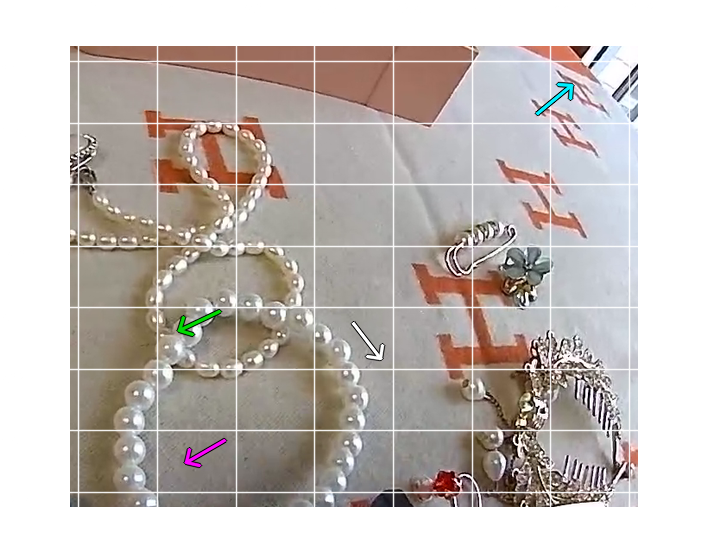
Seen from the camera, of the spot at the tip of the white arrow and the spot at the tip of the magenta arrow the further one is the spot at the tip of the white arrow.
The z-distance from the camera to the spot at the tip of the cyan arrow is 16.5 in.
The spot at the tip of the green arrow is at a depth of 5.3 in.
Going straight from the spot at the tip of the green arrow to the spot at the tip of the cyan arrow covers 16.4 in.
